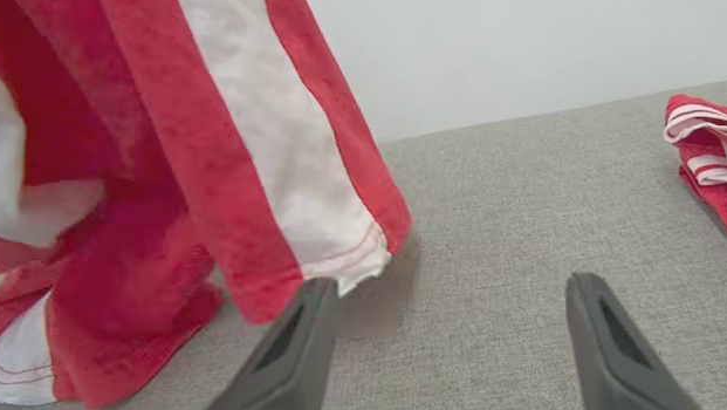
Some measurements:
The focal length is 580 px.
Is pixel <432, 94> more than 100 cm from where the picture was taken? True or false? false
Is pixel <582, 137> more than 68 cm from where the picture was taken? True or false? false
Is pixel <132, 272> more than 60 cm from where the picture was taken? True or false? false
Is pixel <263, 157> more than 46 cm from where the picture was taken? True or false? false
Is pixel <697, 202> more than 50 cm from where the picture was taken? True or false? false
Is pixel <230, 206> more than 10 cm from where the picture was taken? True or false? true
